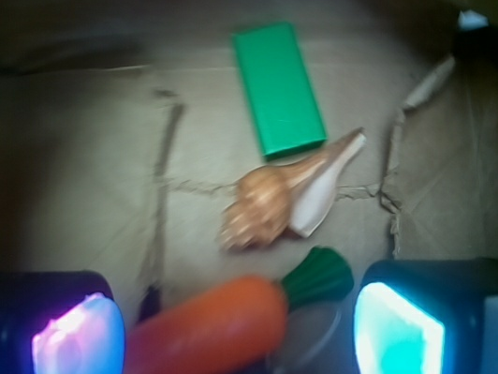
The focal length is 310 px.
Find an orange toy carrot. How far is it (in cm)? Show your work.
Location: (212, 336)
Edge pixels: (212, 289), (247, 364)
Apparent size = sqrt((247 - 212)**2 + (364 - 289)**2) = 83 px
Actual size ~ 2.9 cm
Depth = focal length * actual size / apparent size = 310 * 2.9 / 83 = 10.8 cm
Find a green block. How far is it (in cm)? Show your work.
Location: (286, 115)
Edge pixels: (262, 28), (296, 152)
Apparent size = sqrt((296 - 262)**2 + (152 - 28)**2) = 129 px
Actual size ~ 6.2 cm
Depth = focal length * actual size / apparent size = 310 * 6.2 / 129 = 14.9 cm
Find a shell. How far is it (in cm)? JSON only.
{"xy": [268, 193], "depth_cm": 11.7}
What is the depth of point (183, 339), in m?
0.10
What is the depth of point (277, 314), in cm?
11.0
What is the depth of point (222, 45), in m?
0.16
